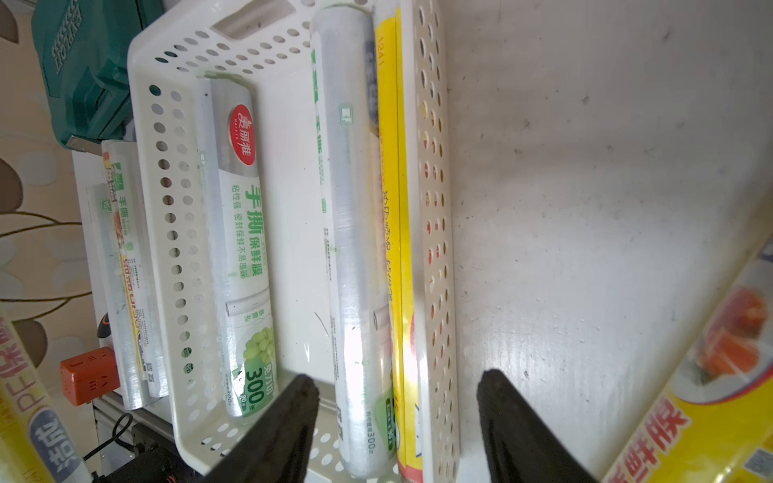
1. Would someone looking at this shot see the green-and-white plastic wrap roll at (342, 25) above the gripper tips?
yes
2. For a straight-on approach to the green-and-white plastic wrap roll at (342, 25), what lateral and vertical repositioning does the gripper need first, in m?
0.031 m left, 0.123 m up
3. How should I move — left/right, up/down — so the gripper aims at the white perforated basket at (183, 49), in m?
0.167 m left, 0.117 m up
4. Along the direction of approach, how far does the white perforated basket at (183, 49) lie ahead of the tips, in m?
0.193 m
